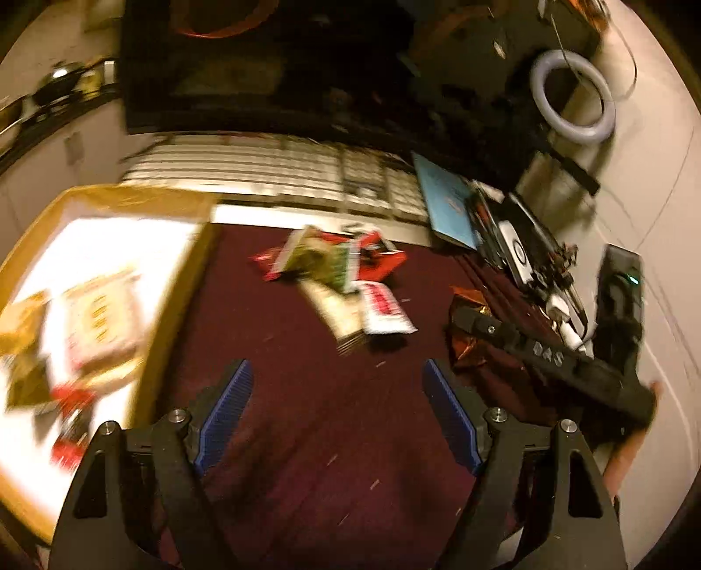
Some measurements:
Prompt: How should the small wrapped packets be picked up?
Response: Gently, without crushing them.

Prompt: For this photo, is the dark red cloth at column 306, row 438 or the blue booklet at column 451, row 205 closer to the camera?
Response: The dark red cloth is the nearer one.

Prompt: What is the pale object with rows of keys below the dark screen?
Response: It is a computer keyboard.

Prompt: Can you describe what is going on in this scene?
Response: A gripper with two blue-padded fingers is held over a desk covered with a dark red cloth. Small colourful packets lie in a pile on the cloth, and a few more are in a white tray with a yellow rim on the left. Behind them are a keyboard and a dark screen, with cables and other odds and ends to the right.

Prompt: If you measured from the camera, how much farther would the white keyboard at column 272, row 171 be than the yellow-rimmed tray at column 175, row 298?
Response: 0.139 metres behind.

